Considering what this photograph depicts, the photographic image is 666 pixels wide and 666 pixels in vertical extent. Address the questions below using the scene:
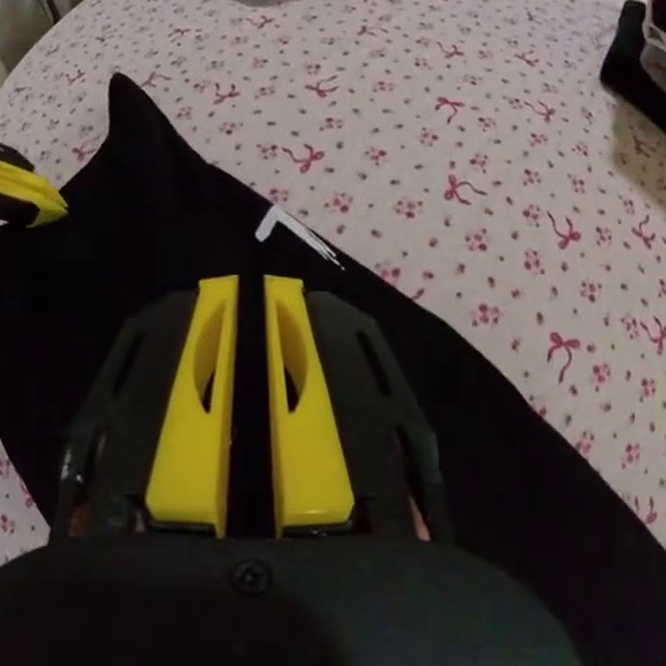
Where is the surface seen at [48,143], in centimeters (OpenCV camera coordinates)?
(-25.9, -17.5, 25.4)

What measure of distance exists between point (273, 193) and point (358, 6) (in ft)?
0.862

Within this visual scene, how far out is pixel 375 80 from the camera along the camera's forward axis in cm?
27.6

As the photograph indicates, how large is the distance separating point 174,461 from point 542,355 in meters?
0.225

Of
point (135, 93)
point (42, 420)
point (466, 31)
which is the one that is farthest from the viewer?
point (466, 31)

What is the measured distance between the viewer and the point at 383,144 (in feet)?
0.847

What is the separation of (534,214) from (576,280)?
5.4 centimetres

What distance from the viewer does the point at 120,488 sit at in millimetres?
58

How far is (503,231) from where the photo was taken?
0.243m

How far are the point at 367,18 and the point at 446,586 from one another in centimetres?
43.0

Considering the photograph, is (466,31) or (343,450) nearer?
(343,450)

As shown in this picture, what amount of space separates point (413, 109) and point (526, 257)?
0.468 ft

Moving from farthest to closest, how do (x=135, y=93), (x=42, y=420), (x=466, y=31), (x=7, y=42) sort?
(x=7, y=42) > (x=466, y=31) > (x=135, y=93) > (x=42, y=420)

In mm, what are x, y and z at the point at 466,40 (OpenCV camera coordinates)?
(149, -275, 297)

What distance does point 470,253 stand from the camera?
0.238 m

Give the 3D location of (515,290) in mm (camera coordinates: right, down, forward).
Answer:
(118, -24, 233)

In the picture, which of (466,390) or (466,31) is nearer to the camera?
(466,390)

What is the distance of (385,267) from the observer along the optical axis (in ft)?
0.767

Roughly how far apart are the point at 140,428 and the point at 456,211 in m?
0.237

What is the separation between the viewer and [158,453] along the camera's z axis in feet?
0.214

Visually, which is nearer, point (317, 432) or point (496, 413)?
point (317, 432)

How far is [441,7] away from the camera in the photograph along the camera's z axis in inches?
12.31

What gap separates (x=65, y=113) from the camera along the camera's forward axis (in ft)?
0.866
